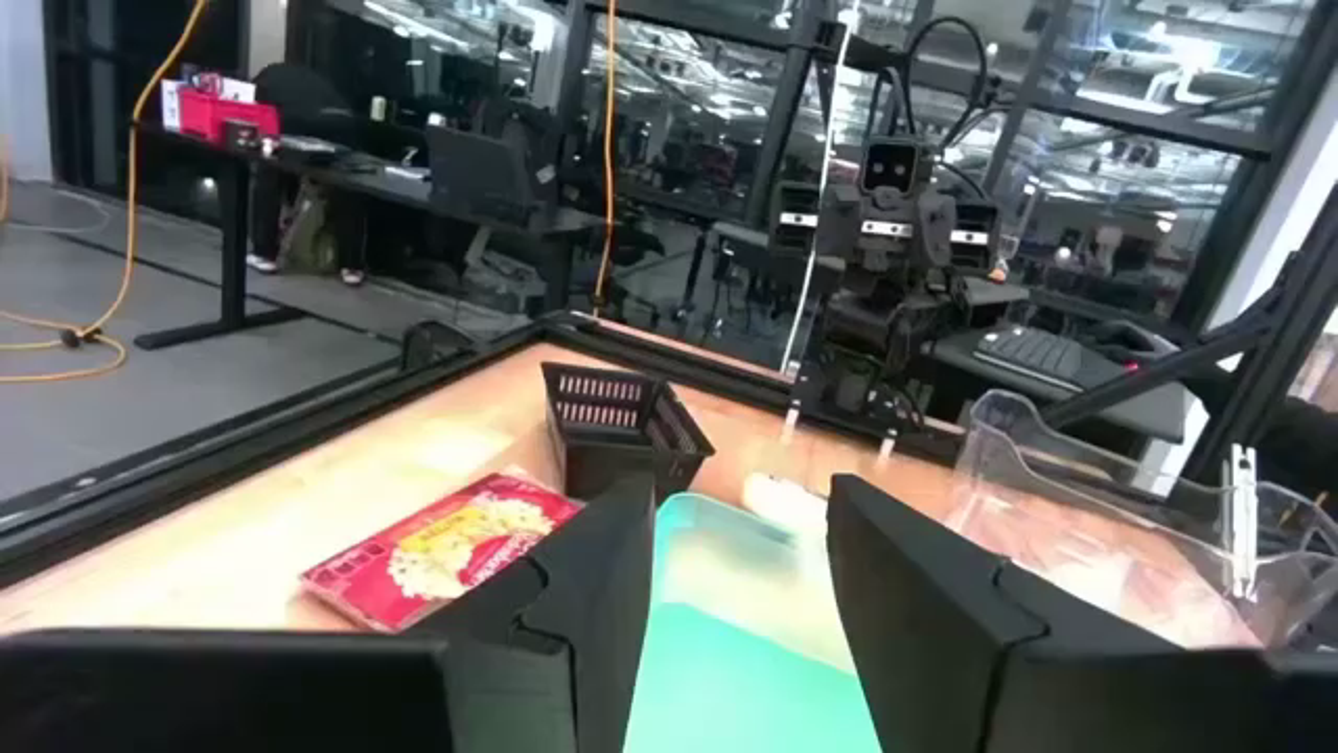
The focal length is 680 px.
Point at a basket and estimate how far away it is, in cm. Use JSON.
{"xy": [634, 425], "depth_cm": 62.9}
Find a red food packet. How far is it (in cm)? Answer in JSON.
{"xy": [402, 574], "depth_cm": 35.7}
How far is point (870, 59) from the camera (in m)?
1.200
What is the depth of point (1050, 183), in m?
3.314
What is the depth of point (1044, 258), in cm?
338.9
